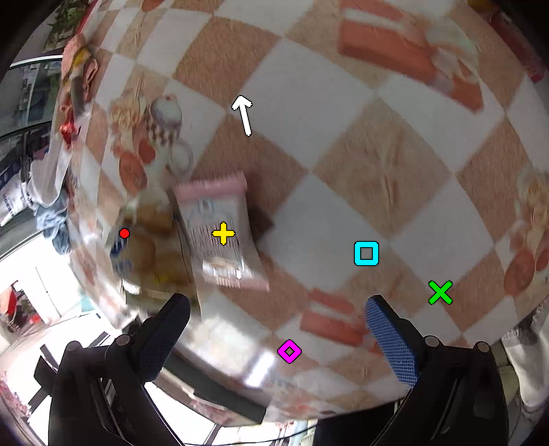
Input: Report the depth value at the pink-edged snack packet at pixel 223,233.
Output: That's 12.7 centimetres.
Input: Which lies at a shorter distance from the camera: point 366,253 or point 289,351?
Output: It looks like point 366,253 is nearer.
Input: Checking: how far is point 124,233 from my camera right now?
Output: Estimated at 12.2 centimetres.
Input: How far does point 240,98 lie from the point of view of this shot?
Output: Approximately 10.8 centimetres.
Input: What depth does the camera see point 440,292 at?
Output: Depth: 11.5 centimetres.
